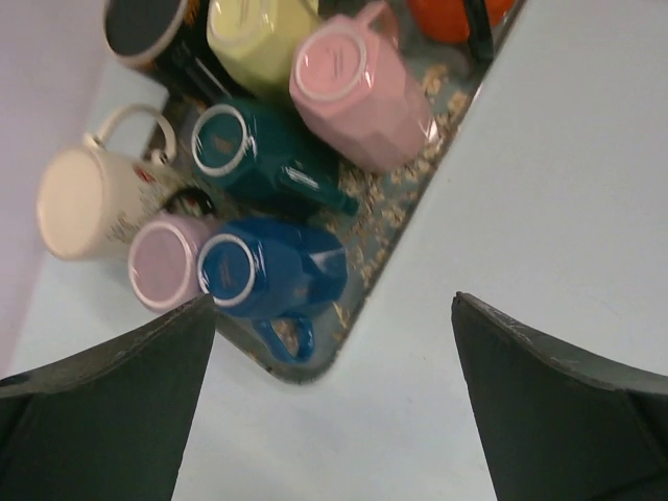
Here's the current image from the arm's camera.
Wiping the photo from its left edge toward its right edge, which gets reached sooner, the black mug at [153, 37] or the blue mug at [265, 268]?
Answer:
the black mug
To pass between the blue mug at [265, 268] and the large cream mug at [98, 193] without going around either, which side of the large cream mug at [98, 193] should the fingers skim past, right or left?
Answer:
right
In an image editor, if I drag the black mug at [153, 37] horizontally until it overlaps the gripper, which direction, left or right, do I drag?
Answer:
right
From the camera's view, which side of the large cream mug at [98, 193], left or right, is nearer to the gripper?
Answer:
right
